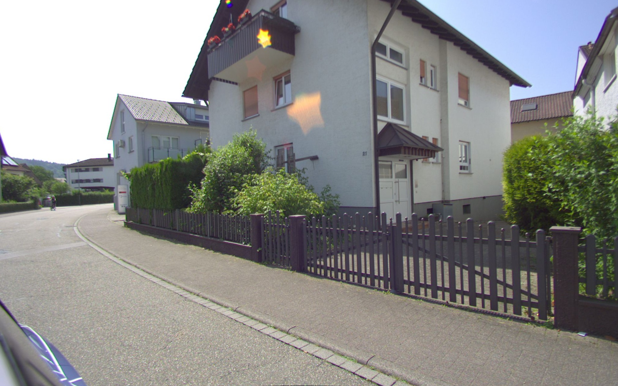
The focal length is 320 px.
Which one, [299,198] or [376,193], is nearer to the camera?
[299,198]

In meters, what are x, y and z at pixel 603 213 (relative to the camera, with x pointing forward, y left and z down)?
(3.99, -3.71, 0.26)

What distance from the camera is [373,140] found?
9.55 meters

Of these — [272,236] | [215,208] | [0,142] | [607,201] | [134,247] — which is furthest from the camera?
[0,142]

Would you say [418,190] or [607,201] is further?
[418,190]

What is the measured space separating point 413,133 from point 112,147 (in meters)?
31.3

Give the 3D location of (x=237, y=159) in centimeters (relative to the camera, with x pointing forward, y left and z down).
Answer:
(913, 191, -91)

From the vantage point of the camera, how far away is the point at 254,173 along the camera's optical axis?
923 cm

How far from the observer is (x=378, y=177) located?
9489 millimetres

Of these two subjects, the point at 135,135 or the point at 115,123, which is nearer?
the point at 135,135

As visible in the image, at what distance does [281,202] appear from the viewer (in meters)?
7.46

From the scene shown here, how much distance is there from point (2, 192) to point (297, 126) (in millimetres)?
44451

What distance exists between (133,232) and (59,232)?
16.3 ft

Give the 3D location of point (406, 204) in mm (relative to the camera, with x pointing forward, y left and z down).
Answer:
(11080, -3539, 404)

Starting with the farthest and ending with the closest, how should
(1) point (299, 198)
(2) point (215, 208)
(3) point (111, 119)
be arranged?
(3) point (111, 119) > (2) point (215, 208) > (1) point (299, 198)

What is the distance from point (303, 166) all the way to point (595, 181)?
8.70m

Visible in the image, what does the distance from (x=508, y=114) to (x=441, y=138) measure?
7.94 metres

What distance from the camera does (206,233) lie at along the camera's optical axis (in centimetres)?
850

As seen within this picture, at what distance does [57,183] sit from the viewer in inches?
2289

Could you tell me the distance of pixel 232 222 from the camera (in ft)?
24.4

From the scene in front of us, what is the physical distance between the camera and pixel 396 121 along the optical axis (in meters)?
10.8

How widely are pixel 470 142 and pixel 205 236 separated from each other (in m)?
11.6

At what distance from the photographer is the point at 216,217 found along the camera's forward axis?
26.8 ft
